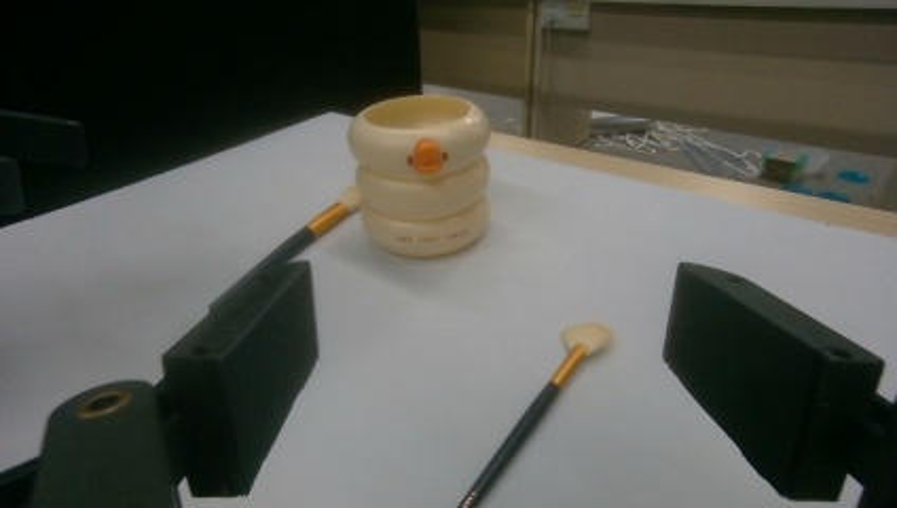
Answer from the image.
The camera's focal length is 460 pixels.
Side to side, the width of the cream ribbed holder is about 94 mm.
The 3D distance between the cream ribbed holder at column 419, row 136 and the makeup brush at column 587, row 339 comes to 161 mm.
